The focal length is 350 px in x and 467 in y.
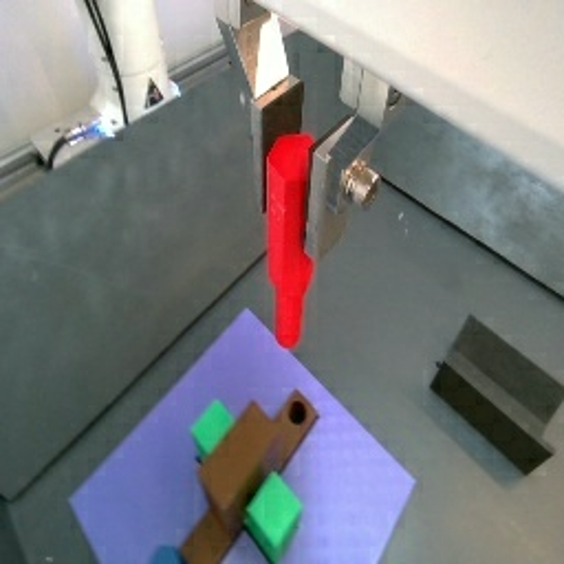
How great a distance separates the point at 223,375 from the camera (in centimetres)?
38.0

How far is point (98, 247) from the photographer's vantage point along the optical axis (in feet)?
1.341

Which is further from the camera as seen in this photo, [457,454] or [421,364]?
[421,364]

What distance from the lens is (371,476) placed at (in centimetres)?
32.7

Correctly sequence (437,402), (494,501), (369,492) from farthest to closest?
(437,402), (494,501), (369,492)

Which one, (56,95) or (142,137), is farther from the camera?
(56,95)

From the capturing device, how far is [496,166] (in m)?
0.548

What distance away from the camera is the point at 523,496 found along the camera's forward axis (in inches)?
14.56

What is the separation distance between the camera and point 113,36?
491 mm

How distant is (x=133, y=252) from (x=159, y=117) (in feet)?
0.454

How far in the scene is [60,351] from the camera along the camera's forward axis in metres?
0.385

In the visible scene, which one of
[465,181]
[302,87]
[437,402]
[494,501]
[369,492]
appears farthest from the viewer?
[465,181]

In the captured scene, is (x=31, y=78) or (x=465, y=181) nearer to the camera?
(x=465, y=181)

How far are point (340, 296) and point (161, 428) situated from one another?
11.03 inches

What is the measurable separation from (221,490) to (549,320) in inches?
19.60

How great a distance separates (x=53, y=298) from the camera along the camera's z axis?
0.383 metres

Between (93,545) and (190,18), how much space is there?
97.1 centimetres

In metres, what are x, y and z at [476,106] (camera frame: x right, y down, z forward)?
(0.036, -0.024, 0.061)

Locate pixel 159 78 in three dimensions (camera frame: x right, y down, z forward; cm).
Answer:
(-18.7, -25.0, 55.3)

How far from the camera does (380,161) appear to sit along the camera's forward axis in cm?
64.1

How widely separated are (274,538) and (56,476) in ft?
0.893

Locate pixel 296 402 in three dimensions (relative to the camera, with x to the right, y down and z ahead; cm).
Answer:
(2.2, 9.1, 35.6)

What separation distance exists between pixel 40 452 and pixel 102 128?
390 mm
